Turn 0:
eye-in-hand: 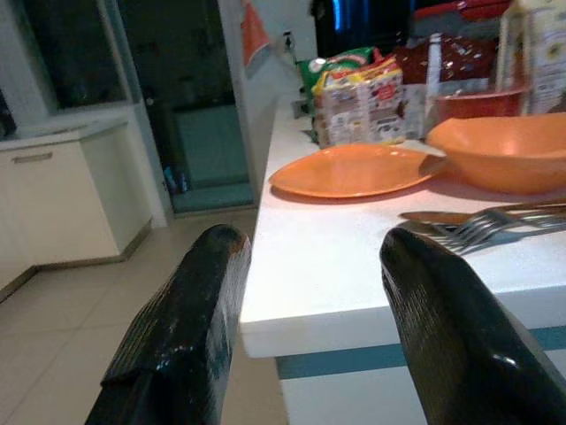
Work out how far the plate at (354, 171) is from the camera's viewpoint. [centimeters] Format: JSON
{"answer_cm": 51.4}
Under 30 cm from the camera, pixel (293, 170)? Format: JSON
{"answer": false}
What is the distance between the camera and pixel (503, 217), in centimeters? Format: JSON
{"answer_cm": 29.0}
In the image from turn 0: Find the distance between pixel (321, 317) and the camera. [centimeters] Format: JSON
{"answer_cm": 24.3}
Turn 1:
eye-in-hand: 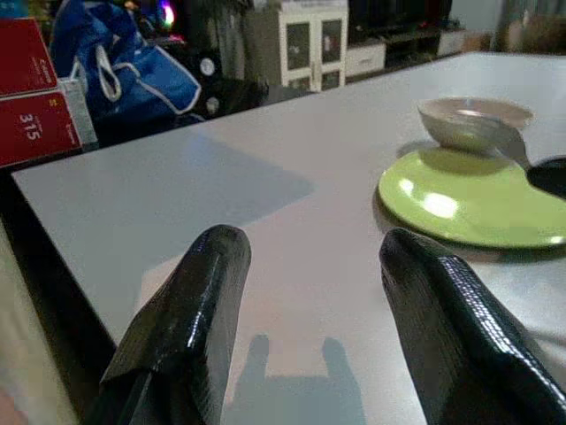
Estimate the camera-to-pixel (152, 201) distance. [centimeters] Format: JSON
{"answer_cm": 44.8}
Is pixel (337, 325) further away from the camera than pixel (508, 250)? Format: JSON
{"answer": false}
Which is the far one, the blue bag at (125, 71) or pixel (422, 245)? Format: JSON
{"answer": "blue bag at (125, 71)"}
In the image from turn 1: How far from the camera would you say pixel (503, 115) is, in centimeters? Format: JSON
{"answer_cm": 53.7}
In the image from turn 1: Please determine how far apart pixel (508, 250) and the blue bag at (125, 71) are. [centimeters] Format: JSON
{"answer_cm": 71.4}
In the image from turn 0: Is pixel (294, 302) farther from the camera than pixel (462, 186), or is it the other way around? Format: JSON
{"answer": "pixel (462, 186)"}
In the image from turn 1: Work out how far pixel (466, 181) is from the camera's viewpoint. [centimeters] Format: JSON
{"answer_cm": 44.9}
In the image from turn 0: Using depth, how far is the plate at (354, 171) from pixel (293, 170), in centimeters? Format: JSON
{"answer_cm": 8.7}
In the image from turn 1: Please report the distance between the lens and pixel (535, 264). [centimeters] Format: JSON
{"answer_cm": 31.1}
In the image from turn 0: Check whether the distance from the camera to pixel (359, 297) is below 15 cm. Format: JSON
{"answer": false}
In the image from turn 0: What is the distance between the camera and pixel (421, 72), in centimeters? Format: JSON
{"answer_cm": 58.3}
